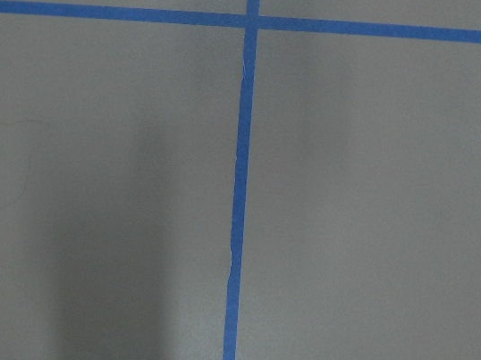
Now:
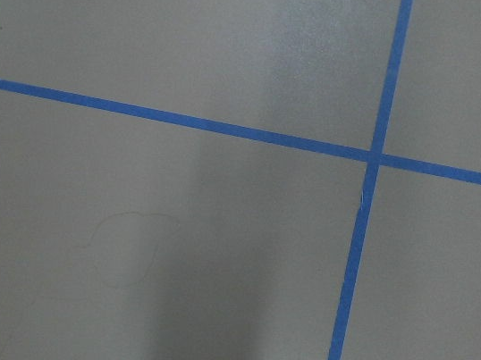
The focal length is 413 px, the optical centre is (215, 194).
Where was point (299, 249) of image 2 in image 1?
[186, 133]
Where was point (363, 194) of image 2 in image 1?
[244, 63]
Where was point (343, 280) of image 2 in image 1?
[236, 158]
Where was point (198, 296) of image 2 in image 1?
[86, 202]
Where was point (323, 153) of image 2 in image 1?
[196, 24]
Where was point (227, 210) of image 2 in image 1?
[102, 104]
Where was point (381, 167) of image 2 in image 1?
[260, 31]
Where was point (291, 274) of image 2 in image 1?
[181, 162]
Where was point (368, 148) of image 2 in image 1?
[244, 12]
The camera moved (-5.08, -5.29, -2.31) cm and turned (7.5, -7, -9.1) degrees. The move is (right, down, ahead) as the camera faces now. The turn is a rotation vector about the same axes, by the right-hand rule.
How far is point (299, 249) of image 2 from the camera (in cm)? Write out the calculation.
Match in image 1: (186, 133)
Lens distortion: small
With the camera's turn undone = (186, 133) rotated by (-7.5, 7, 9.1) degrees = (242, 188)
Shift in y = 188 - 249 = -61 px
Pixels from centre = 188 - 194 = -6 px
Depth = (focal length · move down - pixels from centre · move ahead) / shift = (413 · (-5.29) - (-6) · (-2.31)) / (-61) = (-2184.77 - 13.86) / (-61) = -2198.63 / (-61) = 36.0 cm
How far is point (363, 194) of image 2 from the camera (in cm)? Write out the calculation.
Match in image 1: (244, 63)
Lens distortion: small
With the camera's turn undone = (244, 63) rotated by (-7.5, 7, 9.1) degrees = (310, 128)
Shift in y = 128 - 194 = -66 px
Pixels from centre = 128 - 194 = -66 px
Depth = (focal length · move down - pixels from centre · move ahead) / shift = (413 · (-5.29) - (-66) · (-2.31)) / (-66) = (-2184.77 - 152.46) / (-66) = -2337.23 / (-66) = 35.4 cm
